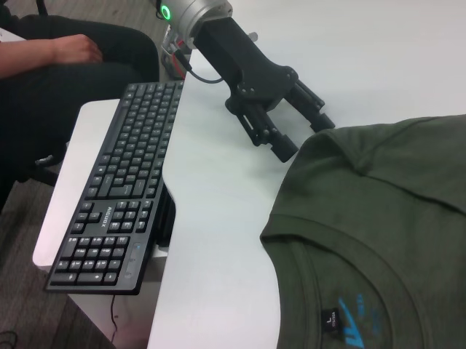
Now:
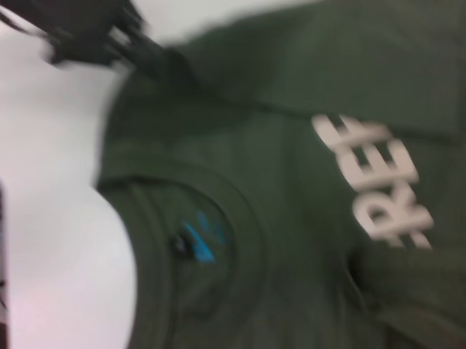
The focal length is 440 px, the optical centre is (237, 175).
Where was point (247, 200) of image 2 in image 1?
[414, 299]
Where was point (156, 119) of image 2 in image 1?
[330, 187]
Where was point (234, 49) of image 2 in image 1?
[426, 141]
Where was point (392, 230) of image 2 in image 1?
out of view
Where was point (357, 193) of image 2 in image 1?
out of view
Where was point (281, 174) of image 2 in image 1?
[458, 283]
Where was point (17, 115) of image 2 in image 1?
[203, 148]
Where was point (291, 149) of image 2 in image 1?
out of view
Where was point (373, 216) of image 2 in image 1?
out of view
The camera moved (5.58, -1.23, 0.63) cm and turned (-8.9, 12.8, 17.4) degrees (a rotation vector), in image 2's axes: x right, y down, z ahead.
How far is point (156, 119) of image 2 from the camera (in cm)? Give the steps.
Match in image 1: (330, 187)
Lens distortion: small
Corrected for the turn = (330, 187) rotated by (8.9, -12.8, -17.4) degrees = (221, 106)
Disparity in x = 221 - 156 = 65 px
Pixels from centre = 221 - 237 = -16 px
Depth = (focal length × move right - pixels from centre × move ahead) / disparity = (440 × 5.58 - (-16) × 0.63) / 65 = (2455.2 - (-10.08)) / 65 = 2465.28 / 65 = 37.9 cm
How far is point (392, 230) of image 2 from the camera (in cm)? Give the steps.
Match in image 1: out of view, so can't triangulate
Depth by eye ≈ 30.0 cm
